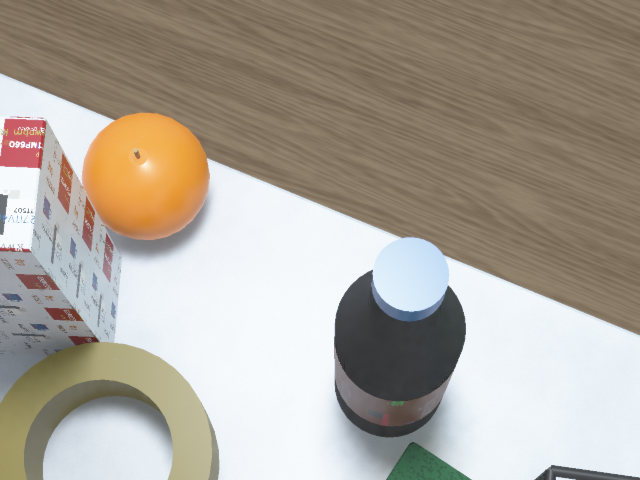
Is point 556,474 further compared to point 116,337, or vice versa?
point 116,337

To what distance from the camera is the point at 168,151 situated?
74.0cm

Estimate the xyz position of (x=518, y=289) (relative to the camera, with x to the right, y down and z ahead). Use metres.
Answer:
(0.111, 0.028, 0.781)

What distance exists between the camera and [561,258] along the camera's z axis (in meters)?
1.734

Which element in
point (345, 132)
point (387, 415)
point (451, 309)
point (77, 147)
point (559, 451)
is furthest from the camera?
point (345, 132)

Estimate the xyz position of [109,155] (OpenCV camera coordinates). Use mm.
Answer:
(-112, -45, 740)

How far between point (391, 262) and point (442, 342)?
75 mm

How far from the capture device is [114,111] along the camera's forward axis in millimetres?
1796

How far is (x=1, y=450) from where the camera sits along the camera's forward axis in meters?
0.708

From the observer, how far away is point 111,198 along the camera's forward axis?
0.739m

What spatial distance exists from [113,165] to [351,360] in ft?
0.630

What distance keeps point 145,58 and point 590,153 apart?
0.588 metres

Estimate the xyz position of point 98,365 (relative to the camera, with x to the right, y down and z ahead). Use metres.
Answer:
(-0.115, 0.065, 0.720)

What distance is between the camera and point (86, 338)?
2.367 ft

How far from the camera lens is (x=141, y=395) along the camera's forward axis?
0.736 meters

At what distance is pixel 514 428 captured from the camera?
2.488 ft

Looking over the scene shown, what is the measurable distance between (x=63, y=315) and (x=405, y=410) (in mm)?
172

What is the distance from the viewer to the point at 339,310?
24.89 inches

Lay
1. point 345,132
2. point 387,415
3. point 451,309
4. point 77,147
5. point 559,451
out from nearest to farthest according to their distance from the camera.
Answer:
point 451,309 < point 387,415 < point 559,451 < point 77,147 < point 345,132

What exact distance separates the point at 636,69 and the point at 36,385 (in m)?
1.257

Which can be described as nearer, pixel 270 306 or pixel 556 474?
pixel 556 474

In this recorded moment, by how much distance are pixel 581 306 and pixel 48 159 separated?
47.86 inches
